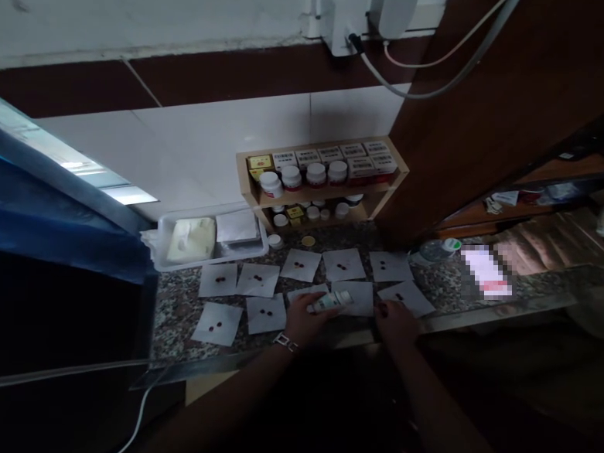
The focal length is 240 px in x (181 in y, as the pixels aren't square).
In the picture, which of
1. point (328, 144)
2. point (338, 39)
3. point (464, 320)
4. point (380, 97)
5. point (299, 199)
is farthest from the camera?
point (464, 320)

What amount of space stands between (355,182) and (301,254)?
0.305 metres

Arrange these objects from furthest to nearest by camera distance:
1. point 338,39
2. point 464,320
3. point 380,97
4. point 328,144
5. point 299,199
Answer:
point 464,320, point 299,199, point 328,144, point 380,97, point 338,39

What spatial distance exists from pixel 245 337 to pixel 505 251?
0.694 m

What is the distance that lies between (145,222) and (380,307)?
2.201ft

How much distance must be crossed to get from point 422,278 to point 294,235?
1.165ft

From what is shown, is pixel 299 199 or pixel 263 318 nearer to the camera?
pixel 299 199

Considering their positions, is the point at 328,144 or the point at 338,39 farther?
the point at 328,144

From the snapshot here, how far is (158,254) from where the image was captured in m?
0.633

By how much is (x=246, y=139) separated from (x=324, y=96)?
0.517ft

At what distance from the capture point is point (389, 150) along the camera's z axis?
42.9cm

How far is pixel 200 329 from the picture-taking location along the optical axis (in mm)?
606

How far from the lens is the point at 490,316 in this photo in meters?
0.612

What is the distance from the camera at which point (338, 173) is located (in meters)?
0.435

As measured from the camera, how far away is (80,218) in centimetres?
48.6

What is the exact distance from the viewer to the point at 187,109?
32.9 centimetres

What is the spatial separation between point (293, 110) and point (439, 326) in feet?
2.259

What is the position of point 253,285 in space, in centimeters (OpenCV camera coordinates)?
(-11.9, 19.1, 63.7)

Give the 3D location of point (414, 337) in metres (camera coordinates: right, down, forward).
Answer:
(0.226, 0.291, 0.515)

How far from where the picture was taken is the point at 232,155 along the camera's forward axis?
446 millimetres

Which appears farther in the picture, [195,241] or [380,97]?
[195,241]

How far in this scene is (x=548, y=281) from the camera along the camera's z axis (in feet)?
2.033

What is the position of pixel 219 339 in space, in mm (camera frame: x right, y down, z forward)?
(-183, 331, 596)
